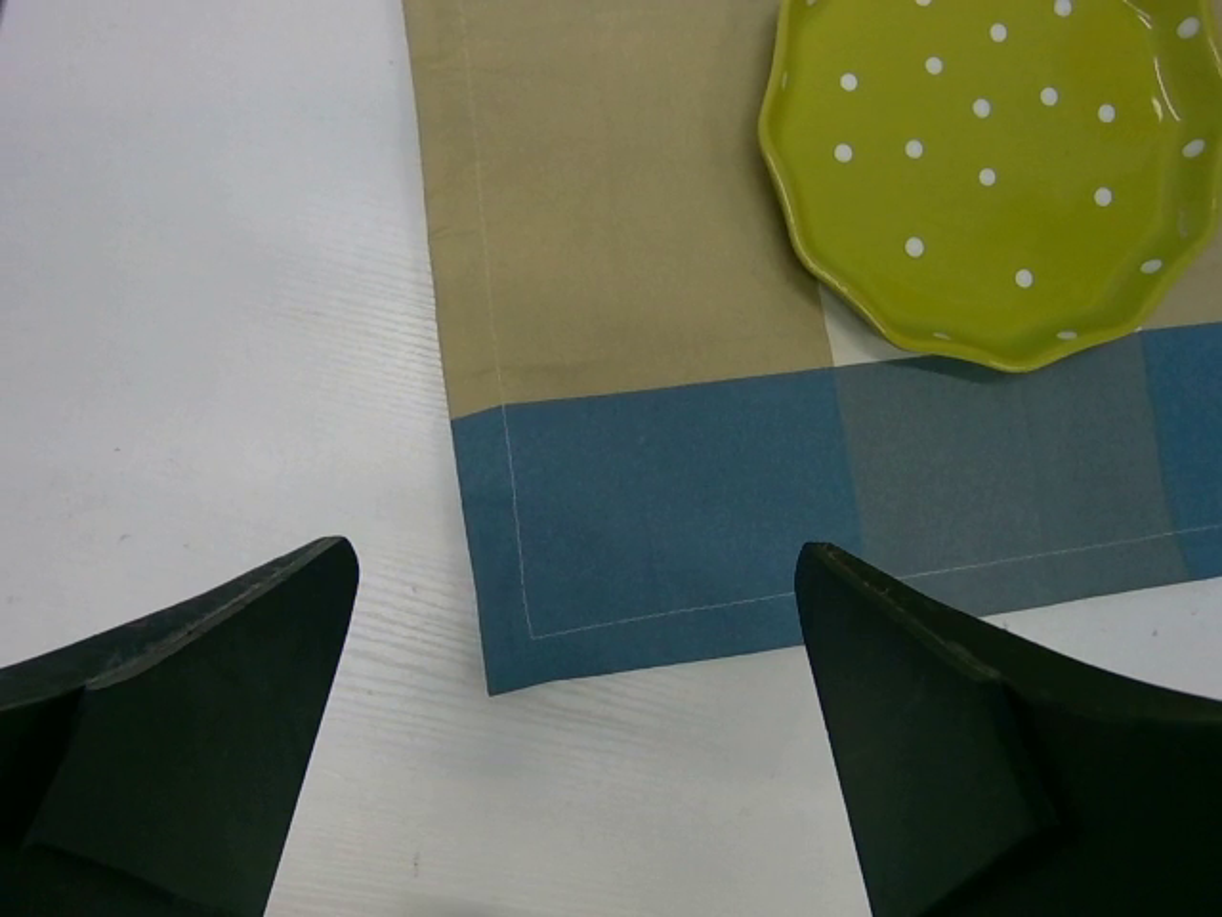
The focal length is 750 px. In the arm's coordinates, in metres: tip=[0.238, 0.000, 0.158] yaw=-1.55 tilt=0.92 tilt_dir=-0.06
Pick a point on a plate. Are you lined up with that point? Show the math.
Plate: at (993, 172)
Going straight down, the gripper lands at: (548, 524)
Offset right in the image ≈ 0.180 m
Offset up in the image ≈ 0.144 m
Image right, in the arm's axes = (cos(yaw), sin(yaw)) = (cos(-1.55), sin(-1.55)) = (0.021, -1.000)
Image up, in the arm's axes = (-sin(yaw), cos(yaw)) = (1.000, 0.021)
Move = offset right × image right + offset up × image up = 0.180 × (0.021, -1.000) + 0.144 × (1.000, 0.021) = (0.148, -0.177) m
Target = tip + move = (0.238, 0.000) + (0.148, -0.177) = (0.386, -0.177) m
Distance to move = √(0.148² + (-0.177)²) = 0.231 m
Lined up (within 0.02 m)? 0.231 ≥ 0.02, so no
